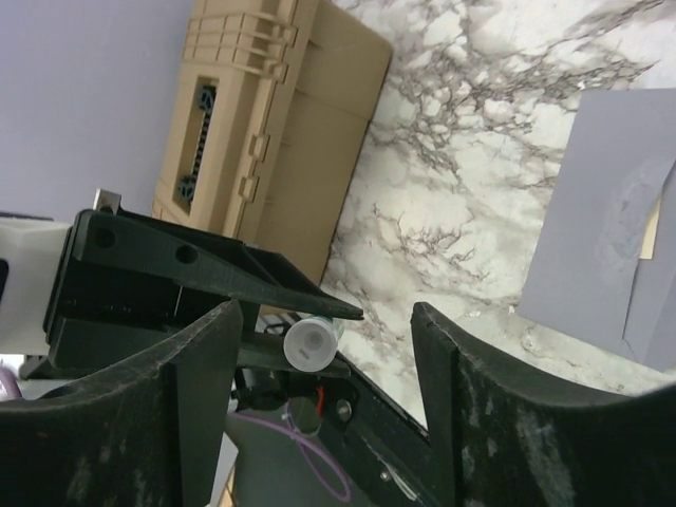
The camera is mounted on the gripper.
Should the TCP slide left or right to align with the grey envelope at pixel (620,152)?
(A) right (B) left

(A)

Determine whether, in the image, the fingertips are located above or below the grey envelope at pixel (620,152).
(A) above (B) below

(B)

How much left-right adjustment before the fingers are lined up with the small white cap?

6 mm to the left

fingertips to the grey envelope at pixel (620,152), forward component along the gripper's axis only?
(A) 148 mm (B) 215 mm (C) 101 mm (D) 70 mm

(B)

